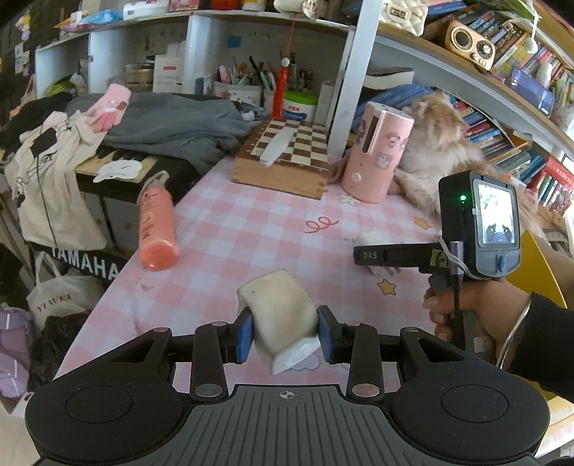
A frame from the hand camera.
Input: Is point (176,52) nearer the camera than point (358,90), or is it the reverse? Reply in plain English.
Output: It's point (358,90).
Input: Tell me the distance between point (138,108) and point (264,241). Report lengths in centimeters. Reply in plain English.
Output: It comes to 43.9 cm.
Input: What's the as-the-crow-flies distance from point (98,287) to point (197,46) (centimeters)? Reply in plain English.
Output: Best guess: 87.7 cm.
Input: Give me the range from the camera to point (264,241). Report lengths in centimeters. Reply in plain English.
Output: 32.4 cm.
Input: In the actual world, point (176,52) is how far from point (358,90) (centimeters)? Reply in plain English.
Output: It's about 52.9 cm.
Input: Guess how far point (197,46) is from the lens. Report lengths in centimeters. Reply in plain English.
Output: Maybe 52.9 cm.
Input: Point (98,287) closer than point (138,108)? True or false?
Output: false
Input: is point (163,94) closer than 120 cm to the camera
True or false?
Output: true
